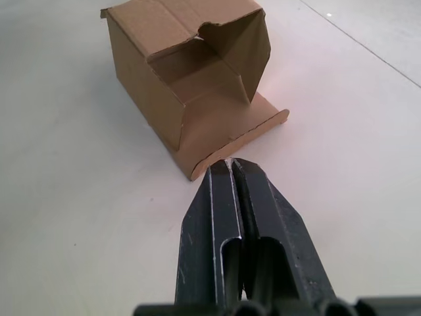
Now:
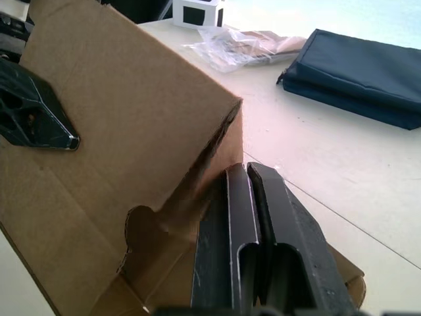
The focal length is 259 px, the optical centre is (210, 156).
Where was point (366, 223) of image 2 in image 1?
out of view
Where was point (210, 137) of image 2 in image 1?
moved
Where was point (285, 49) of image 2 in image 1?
out of view
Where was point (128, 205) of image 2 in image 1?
moved
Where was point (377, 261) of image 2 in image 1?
out of view
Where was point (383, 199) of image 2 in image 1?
out of view
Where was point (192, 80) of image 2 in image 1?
out of view
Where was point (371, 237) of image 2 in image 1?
out of view
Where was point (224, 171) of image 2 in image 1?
on the gripper
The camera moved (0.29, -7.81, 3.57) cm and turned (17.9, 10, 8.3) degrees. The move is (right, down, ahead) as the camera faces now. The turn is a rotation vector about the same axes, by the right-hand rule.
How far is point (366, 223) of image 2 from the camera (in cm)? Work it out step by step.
In image 1: out of view, so can't triangulate
Depth ≈ 25.8 cm
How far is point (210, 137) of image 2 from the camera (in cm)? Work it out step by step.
In image 1: it moved, so can't triangulate
Depth ≈ 7.6 cm
